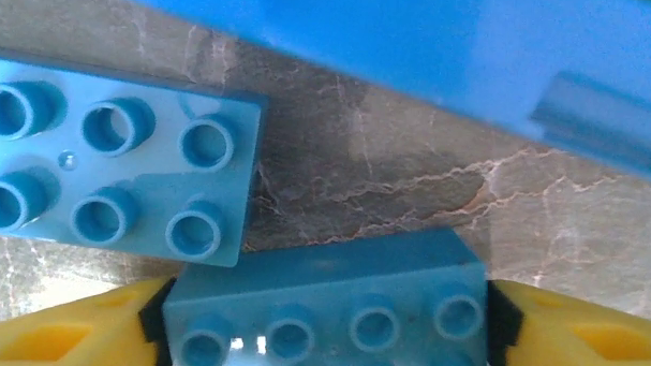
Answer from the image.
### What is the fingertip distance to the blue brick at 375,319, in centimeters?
1.5

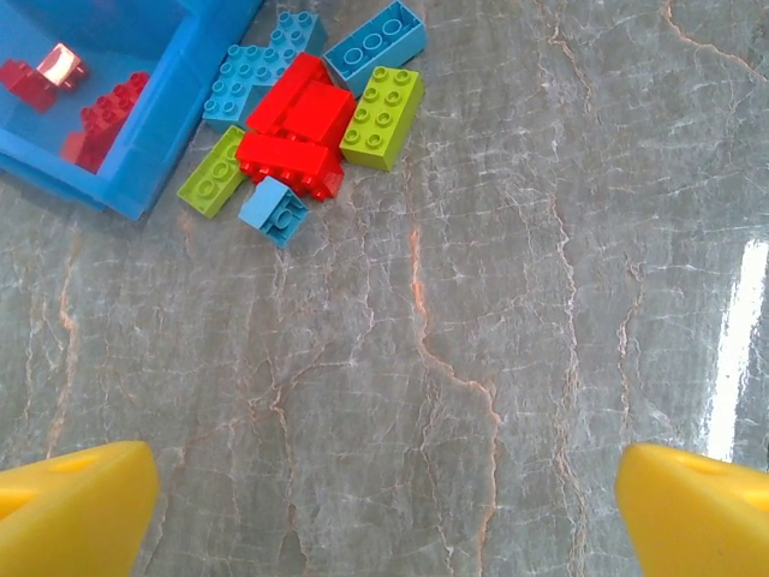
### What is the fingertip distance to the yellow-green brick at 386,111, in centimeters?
25.2

